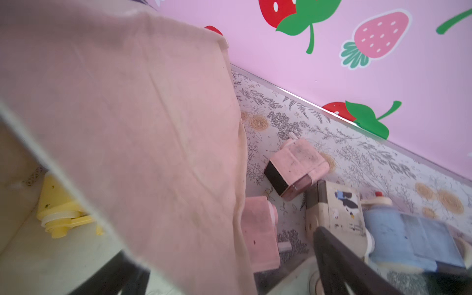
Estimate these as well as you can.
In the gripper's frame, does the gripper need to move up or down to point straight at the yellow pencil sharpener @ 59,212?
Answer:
In the gripper frame, pointing straight at the yellow pencil sharpener @ 59,212 requires the gripper to move down.
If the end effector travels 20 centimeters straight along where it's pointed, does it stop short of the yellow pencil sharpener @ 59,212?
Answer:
no
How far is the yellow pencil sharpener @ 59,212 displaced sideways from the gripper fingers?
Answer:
Measured sideways from the fingers, the position of the yellow pencil sharpener @ 59,212 is 22.3 centimeters to the left.
